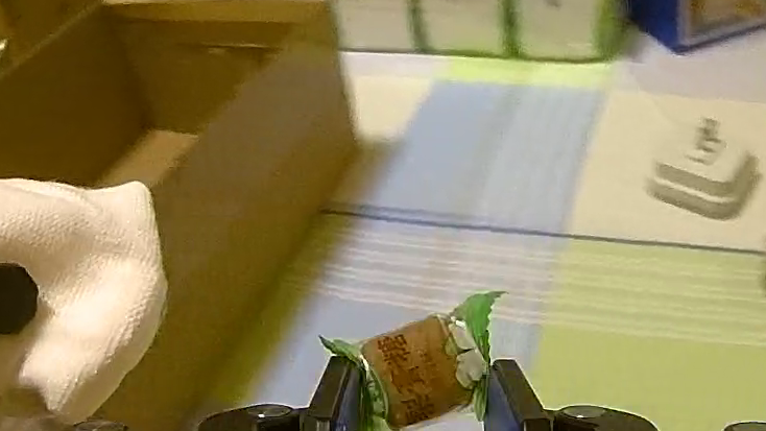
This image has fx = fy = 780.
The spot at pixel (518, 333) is 0.0 cm above the table.
